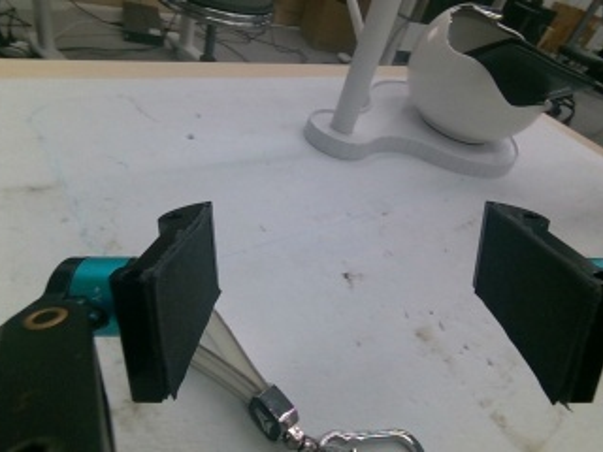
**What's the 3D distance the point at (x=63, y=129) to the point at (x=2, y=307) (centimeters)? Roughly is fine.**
Approx. 14 centimeters

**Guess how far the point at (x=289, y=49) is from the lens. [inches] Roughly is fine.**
Approx. 96 inches

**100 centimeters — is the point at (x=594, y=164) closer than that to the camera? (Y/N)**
Y

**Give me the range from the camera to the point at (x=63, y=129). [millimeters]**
Approx. 267 millimeters

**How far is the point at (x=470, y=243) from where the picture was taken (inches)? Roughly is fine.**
Approx. 11 inches

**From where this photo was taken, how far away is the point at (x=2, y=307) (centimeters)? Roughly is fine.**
Approx. 17 centimeters

